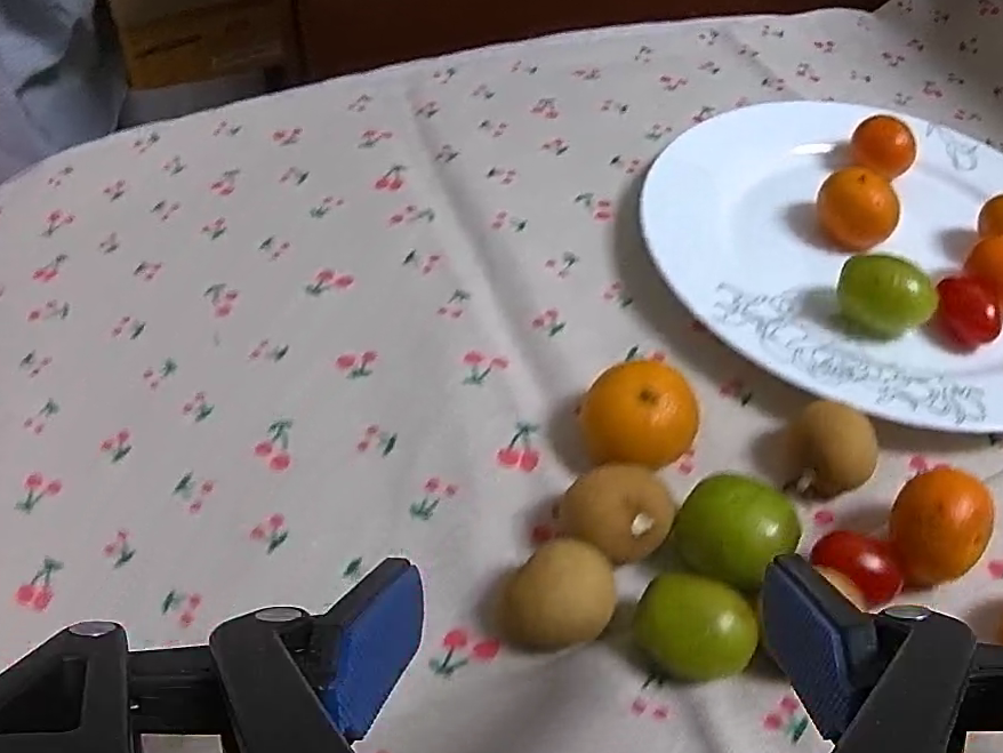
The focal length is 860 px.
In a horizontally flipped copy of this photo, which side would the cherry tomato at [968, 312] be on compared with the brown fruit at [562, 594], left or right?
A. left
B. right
A
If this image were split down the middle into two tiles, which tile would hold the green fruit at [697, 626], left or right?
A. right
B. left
A
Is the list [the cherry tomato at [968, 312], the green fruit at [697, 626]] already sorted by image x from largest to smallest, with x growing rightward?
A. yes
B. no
A
